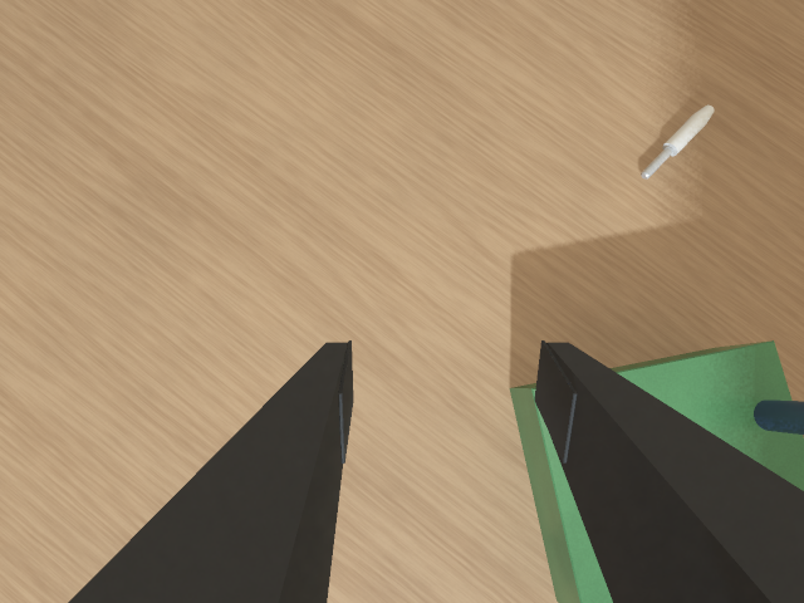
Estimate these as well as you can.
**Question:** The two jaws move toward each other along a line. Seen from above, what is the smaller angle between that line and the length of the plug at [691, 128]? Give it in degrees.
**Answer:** ~45 degrees

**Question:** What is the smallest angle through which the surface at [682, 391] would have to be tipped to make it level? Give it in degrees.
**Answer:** ~0 degrees

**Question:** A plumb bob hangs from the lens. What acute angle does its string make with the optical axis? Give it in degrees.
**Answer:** ~9 degrees

